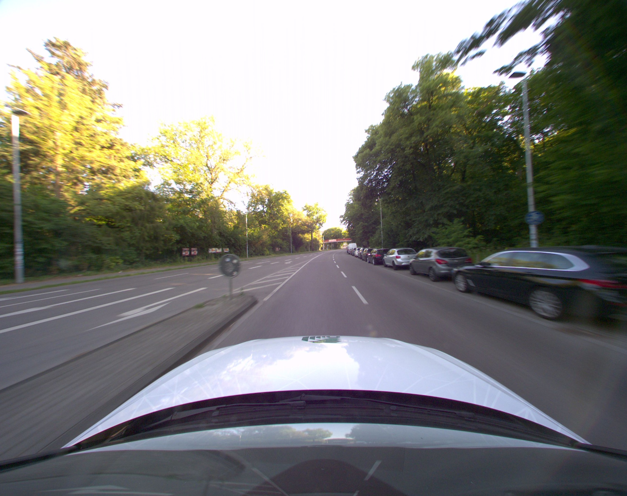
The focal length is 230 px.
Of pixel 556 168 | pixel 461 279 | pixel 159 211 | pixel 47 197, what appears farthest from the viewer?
pixel 159 211

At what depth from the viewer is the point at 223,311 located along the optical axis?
5.53 meters

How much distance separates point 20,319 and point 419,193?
23969 millimetres

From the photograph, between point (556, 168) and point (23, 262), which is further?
point (23, 262)

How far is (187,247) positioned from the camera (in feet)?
85.3

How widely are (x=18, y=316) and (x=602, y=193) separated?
685 inches

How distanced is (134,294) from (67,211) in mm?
9455

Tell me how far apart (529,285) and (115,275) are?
22403 millimetres

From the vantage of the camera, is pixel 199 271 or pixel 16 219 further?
pixel 199 271

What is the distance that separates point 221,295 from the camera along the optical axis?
8208mm

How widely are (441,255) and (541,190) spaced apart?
14.9ft

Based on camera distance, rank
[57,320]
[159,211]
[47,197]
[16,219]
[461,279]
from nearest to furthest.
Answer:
1. [57,320]
2. [461,279]
3. [16,219]
4. [47,197]
5. [159,211]

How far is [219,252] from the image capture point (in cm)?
3421

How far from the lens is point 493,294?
21.6 feet

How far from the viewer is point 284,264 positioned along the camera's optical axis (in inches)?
944

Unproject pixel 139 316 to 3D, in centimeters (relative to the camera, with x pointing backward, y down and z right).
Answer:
(-566, 167, -430)

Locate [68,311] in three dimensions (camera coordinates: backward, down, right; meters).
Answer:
(-6.40, 1.74, -6.81)

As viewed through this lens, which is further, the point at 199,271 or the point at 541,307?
the point at 199,271

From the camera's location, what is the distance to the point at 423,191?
23967 millimetres

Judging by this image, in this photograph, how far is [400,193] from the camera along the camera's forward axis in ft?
69.8

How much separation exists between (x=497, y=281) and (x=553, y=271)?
1434 mm

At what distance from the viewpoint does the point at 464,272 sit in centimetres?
758

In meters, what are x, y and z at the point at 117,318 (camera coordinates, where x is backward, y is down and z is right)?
(-5.54, 1.67, -4.73)
